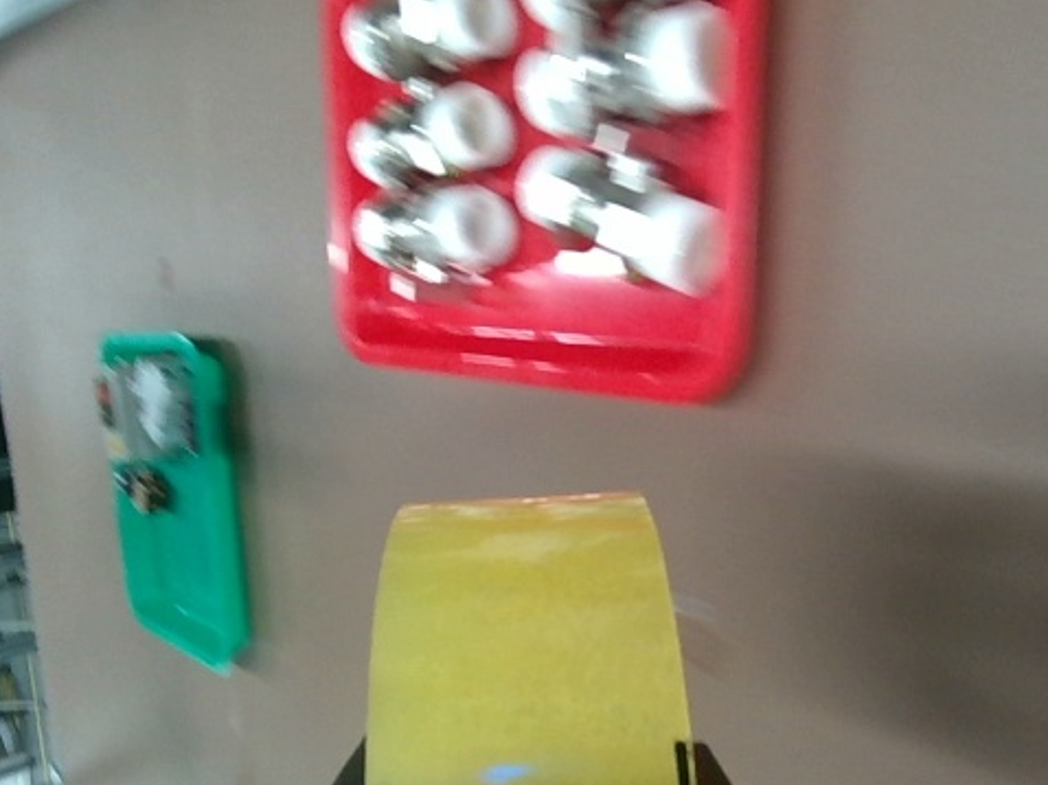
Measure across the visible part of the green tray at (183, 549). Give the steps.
Actual size ~ 33.3 cm
Opposite edges: (158, 334), (187, 651)
Apparent size = sqrt((187 - 158)**2 + (651 - 334)**2) = 318 px
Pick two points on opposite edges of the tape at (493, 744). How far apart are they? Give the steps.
Actual size ~ 4.9 cm
Opposite edges: (369, 744), (685, 744)
Apparent size = 685 - 369 = 316 px
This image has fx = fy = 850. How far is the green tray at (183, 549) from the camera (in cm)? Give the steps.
Depth = focal length * actual size / apparent size = 850 * 33.3 / 318 = 89.0 cm
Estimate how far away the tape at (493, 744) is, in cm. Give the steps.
Depth = focal length * actual size / apparent size = 850 * 4.9 / 316 = 13.2 cm
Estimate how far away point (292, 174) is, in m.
0.659
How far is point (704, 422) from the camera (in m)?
0.430
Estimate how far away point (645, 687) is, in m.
0.136
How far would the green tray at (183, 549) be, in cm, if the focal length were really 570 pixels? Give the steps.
Depth = focal length * actual size / apparent size = 570 * 33.3 / 318 = 59.7 cm
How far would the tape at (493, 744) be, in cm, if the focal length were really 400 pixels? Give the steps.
Depth = focal length * actual size / apparent size = 400 * 4.9 / 316 = 6.2 cm
